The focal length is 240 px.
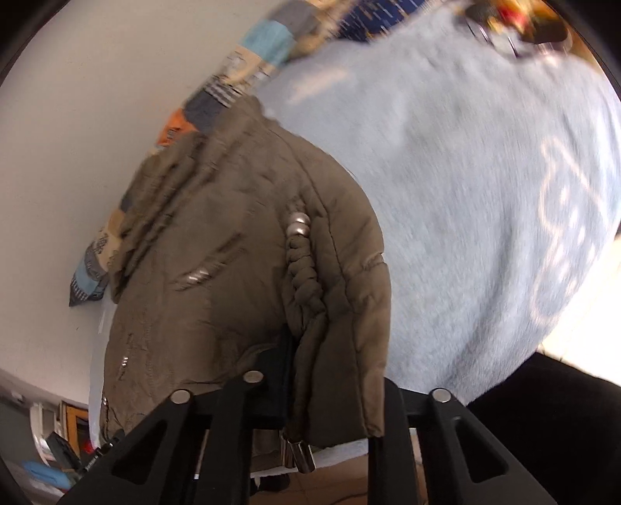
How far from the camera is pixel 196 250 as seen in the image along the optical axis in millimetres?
214

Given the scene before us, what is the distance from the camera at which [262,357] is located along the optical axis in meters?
0.088

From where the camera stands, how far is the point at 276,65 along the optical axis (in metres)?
0.555

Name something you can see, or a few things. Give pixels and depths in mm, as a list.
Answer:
- blanket (465, 194): 119 mm

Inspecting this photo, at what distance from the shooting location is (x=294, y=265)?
0.410 ft

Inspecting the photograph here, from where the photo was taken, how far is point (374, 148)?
17.4 centimetres

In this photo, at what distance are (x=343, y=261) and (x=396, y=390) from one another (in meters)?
0.061

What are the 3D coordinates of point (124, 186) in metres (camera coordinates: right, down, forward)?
(-1.036, -0.454, 1.019)

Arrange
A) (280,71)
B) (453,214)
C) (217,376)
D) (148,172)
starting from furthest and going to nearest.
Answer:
(280,71), (148,172), (217,376), (453,214)

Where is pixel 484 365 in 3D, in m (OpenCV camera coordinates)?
(0.089, 0.050, 0.087)

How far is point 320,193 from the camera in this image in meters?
0.139

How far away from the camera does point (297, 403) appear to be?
0.075 meters

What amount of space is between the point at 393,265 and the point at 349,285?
0.050 m

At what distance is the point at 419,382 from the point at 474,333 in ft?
0.124

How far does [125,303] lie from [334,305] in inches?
17.14

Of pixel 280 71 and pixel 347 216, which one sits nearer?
pixel 347 216

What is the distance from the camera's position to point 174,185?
0.314 metres

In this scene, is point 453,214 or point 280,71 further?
point 280,71
